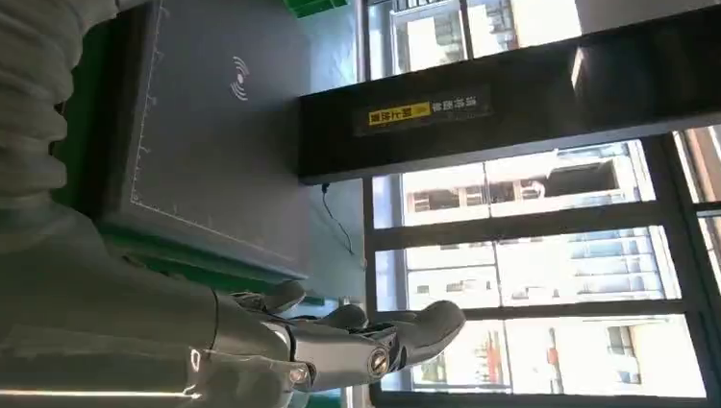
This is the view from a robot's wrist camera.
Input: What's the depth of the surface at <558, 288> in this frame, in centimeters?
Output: About 274.4 cm.
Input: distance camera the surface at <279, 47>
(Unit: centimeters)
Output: About 65.8 cm.
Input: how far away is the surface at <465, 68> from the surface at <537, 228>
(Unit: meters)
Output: About 2.490 m.
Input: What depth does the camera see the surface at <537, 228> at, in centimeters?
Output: About 282.7 cm.
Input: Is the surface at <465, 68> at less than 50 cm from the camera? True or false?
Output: False.
